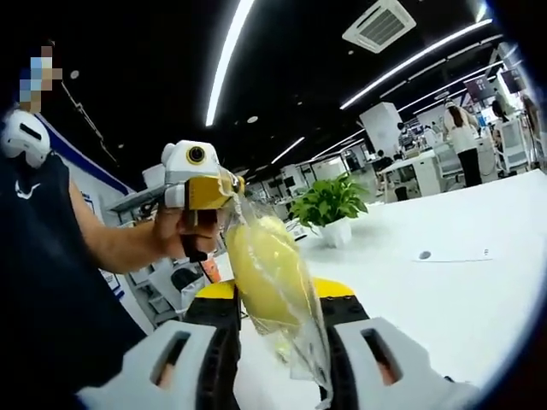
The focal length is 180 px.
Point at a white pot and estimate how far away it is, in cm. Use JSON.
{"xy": [337, 232], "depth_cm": 76.1}
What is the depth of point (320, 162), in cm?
531.7
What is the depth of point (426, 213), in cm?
60.2
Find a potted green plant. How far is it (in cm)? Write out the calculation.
Pixel: (333, 201)
Endpoints: (317, 227), (352, 180)
Span in the image = √((352 - 317)² + (227 - 180)²) = 59 px
Physical span ≈ 26.7 cm
Distance = focal length × physical span / span in the image = 180 × 26.7 / 59 = 81.5 cm
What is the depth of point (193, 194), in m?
0.134
